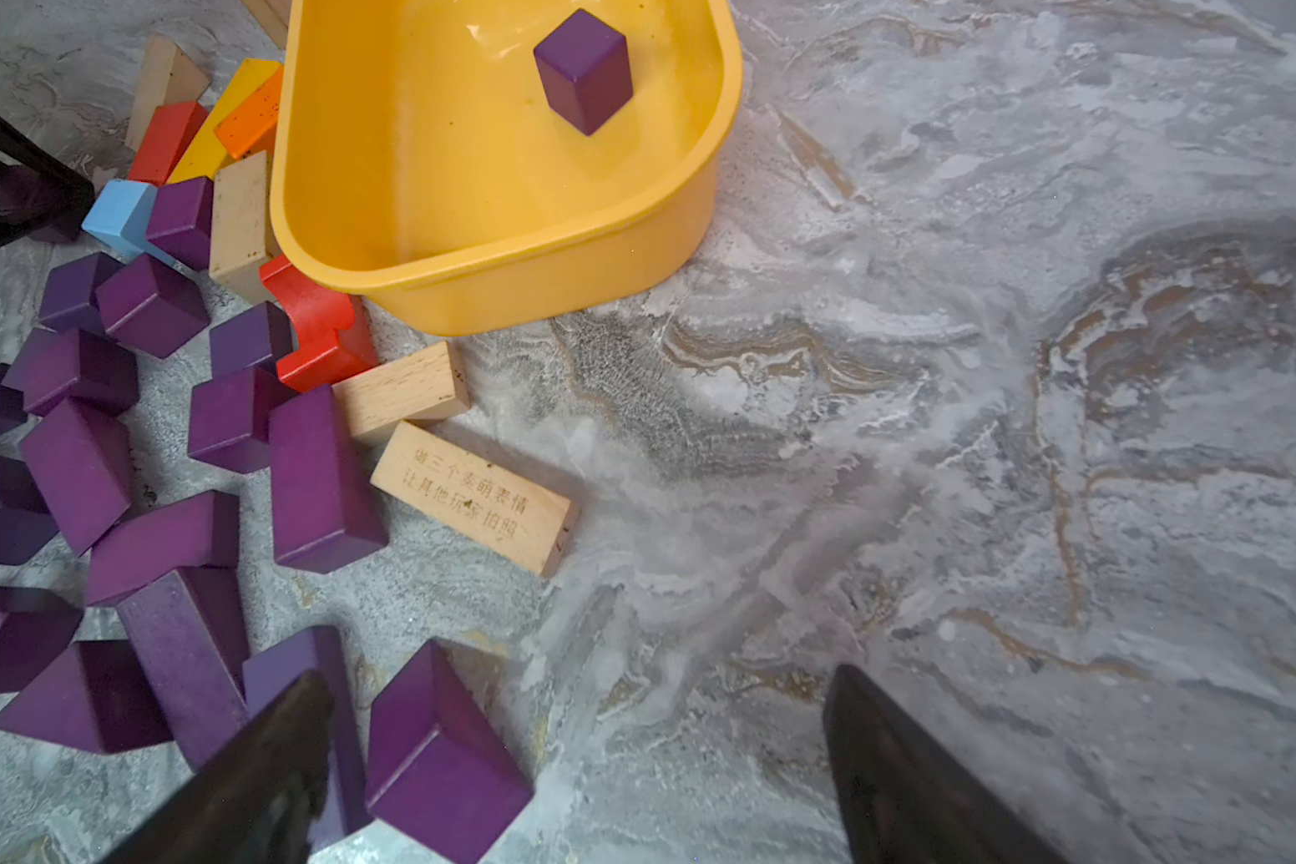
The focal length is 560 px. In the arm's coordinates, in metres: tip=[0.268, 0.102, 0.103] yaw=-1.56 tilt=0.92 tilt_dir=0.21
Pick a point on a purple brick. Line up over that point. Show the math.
Purple brick: at (443, 756)
Going straight down, the gripper lands at: (643, 681)
Offset right in the picture ≈ -0.055 m
Offset up in the picture ≈ -0.018 m
Picture right, in the arm's axes = (cos(yaw), sin(yaw)) = (cos(-1.56), sin(-1.56)) = (0.011, -1.000)
Picture up, in the arm's axes = (-sin(yaw), cos(yaw)) = (1.000, 0.011)
Move = offset right × picture right + offset up × picture up = -0.055 × (0.011, -1.000) + (-0.018) × (1.000, 0.011) = (-0.019, 0.055) m
New position = tip + move = (0.268, 0.102) + (-0.019, 0.055) = (0.249, 0.157) m
Distance to move = √((-0.019)² + 0.055²) = 0.058 m
Lined up already (within 0.02 m)? 0.058 ≥ 0.02, so no
